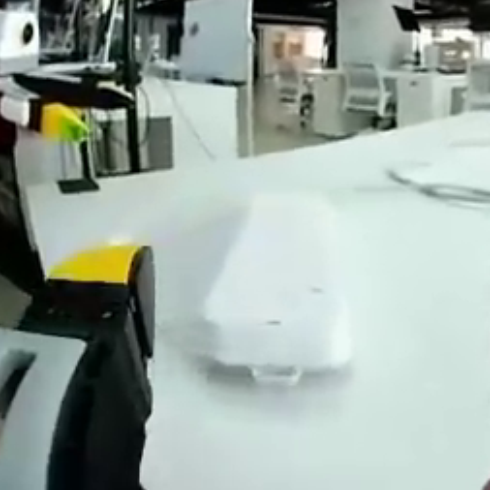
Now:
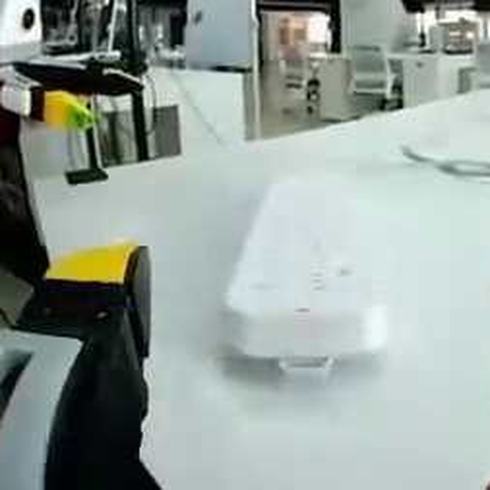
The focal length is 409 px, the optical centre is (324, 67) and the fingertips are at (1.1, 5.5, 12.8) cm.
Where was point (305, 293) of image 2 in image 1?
[285, 307]
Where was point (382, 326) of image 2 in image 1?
[347, 342]
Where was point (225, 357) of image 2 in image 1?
[206, 363]
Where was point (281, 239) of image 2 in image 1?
[267, 254]
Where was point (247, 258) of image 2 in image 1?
[230, 272]
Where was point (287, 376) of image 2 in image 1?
[259, 384]
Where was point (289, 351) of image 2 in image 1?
[265, 360]
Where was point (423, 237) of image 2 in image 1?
[404, 258]
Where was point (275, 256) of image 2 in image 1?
[260, 271]
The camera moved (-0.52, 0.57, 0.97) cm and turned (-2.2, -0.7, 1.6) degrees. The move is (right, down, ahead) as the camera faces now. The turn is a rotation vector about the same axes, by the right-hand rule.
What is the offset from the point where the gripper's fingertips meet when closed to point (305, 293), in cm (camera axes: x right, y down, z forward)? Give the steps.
In image 1: (285, 307)
Lens distortion: too large to triangulate
Estimated depth ≈ 16.2 cm
Right of the camera ≈ -0.9 cm
Down from the camera ≈ 10.1 cm
Offset = (right, down, depth) - fingertips = (-0.9, 10.1, 16.2) - (1.1, 5.5, 12.8) = (-2.0, 4.6, 3.4) cm
Between the fingers? no
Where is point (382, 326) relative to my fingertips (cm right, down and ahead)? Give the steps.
In image 1: (347, 342)
Lens distortion: too large to triangulate
Estimated depth ≈ 14.6 cm
Right of the camera ≈ 2.4 cm
Down from the camera ≈ 10.9 cm
Offset = (right, down, depth) - fingertips = (2.4, 10.9, 14.6) - (1.1, 5.5, 12.8) = (1.3, 5.4, 1.8) cm
Between the fingers? no
